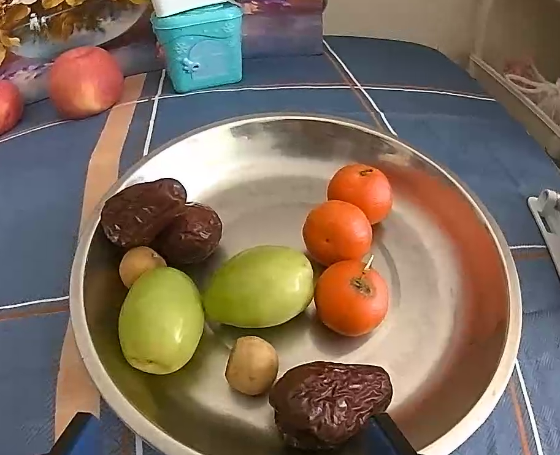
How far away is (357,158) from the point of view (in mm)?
249

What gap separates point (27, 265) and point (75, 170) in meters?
0.086

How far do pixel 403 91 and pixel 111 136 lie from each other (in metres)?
0.281

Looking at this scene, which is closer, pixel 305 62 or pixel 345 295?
pixel 345 295

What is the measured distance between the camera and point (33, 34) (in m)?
0.322

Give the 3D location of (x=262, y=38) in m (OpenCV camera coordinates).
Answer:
(-0.012, -0.217, 0.391)

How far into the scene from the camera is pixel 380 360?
167 mm

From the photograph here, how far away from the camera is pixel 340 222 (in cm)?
18.4

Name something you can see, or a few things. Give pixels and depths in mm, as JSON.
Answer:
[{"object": "metal dish", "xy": [446, 275], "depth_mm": 199}]

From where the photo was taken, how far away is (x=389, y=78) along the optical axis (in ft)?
1.240

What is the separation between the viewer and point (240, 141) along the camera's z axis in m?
0.247

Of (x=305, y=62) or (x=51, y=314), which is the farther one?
(x=305, y=62)

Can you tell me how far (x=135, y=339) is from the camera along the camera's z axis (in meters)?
0.141

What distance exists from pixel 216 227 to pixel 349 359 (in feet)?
0.310

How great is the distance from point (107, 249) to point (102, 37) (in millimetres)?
303

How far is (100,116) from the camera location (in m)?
0.315

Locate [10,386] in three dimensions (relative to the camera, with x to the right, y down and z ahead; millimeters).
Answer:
(-141, 77, 146)
